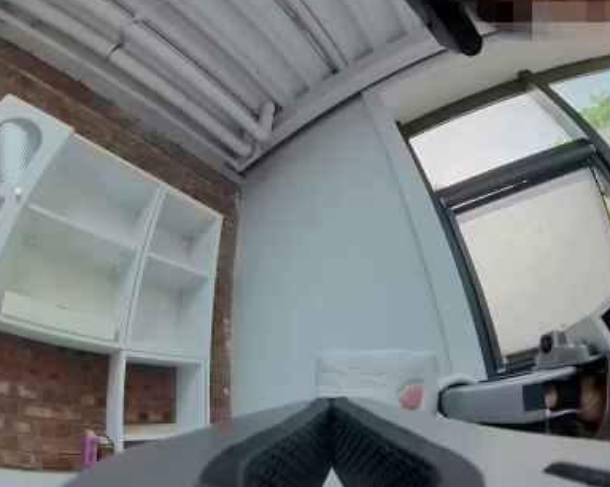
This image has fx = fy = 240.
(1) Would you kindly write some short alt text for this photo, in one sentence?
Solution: A tilted wide-angle view of a room with a brick wall, white shelving, a pale wall and a dark-framed window, seen past a dark gripper.
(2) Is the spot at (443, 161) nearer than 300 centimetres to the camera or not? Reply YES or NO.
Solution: YES
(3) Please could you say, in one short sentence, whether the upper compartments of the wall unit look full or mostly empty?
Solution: They look mostly empty.
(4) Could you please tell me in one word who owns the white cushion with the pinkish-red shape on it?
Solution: Unknown
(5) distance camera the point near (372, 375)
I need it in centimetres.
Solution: 14.5 centimetres
